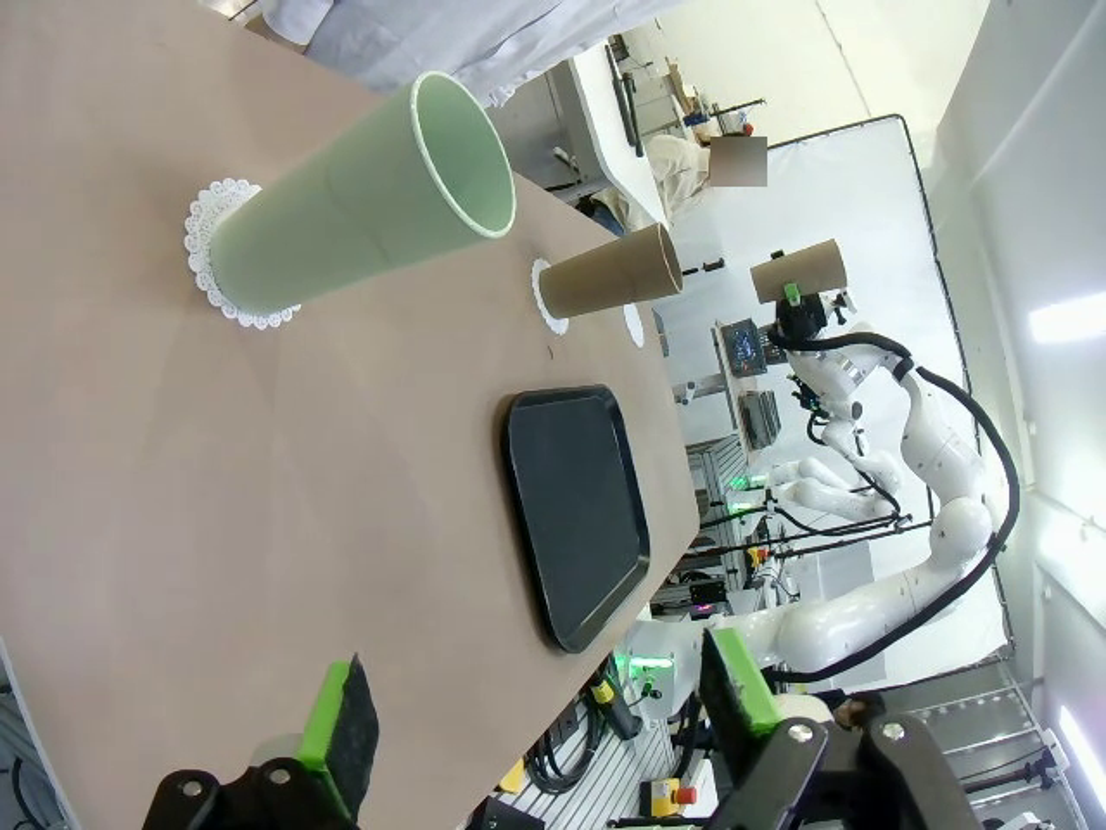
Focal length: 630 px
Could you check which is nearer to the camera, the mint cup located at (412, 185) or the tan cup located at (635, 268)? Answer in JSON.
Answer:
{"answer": "mint cup"}
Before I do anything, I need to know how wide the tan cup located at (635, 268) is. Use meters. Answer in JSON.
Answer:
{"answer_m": 0.074}
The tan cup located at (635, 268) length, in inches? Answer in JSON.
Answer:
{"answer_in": 6.4}
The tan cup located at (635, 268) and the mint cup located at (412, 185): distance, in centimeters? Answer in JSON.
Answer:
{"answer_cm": 49.1}
